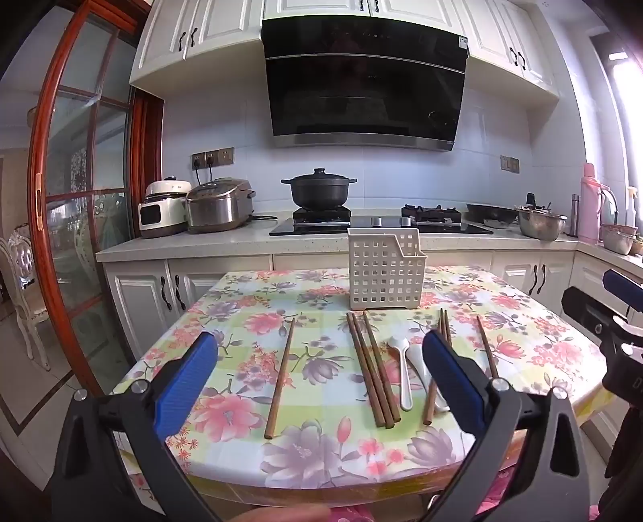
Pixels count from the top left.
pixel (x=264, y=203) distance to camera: 126.2 cm
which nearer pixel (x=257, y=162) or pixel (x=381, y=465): pixel (x=381, y=465)
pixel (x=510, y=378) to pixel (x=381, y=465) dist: 22.0 cm
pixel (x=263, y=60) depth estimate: 87.2 cm
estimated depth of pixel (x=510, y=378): 23.9 cm
